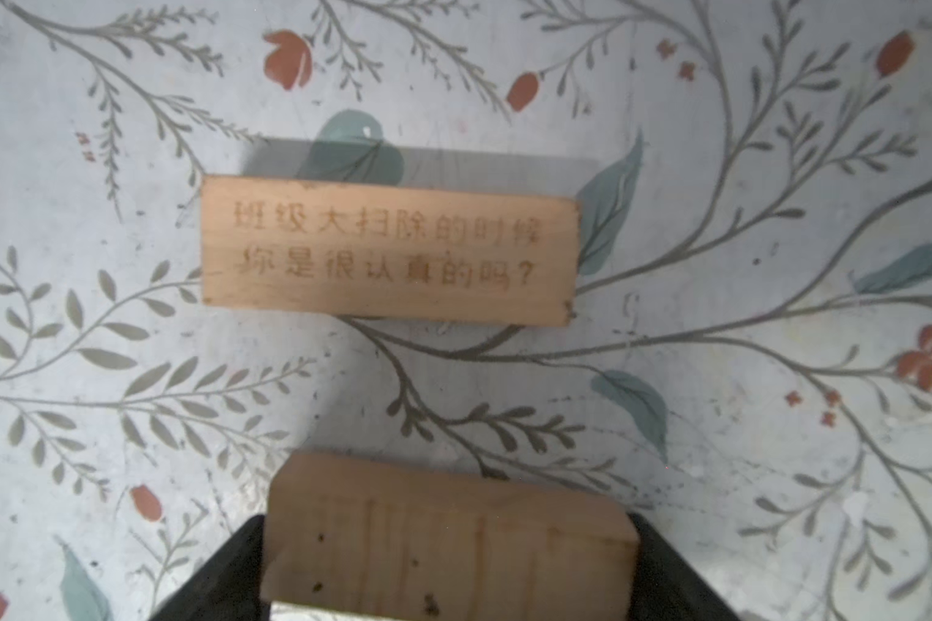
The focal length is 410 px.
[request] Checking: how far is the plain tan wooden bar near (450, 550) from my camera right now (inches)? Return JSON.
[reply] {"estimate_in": 3.2}
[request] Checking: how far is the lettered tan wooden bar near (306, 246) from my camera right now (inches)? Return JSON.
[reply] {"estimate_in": 3.2}
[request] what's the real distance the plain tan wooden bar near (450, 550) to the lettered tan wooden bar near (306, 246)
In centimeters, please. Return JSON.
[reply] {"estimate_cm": 6.3}
